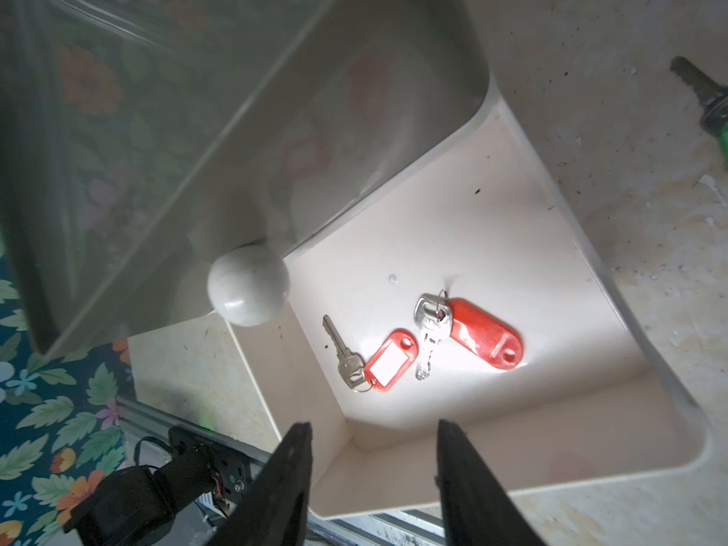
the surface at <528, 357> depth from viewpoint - 17 centimetres
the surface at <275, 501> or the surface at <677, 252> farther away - the surface at <677, 252>
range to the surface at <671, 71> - 18 centimetres
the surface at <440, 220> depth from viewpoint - 17 centimetres
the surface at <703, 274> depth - 18 centimetres
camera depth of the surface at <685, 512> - 20 centimetres
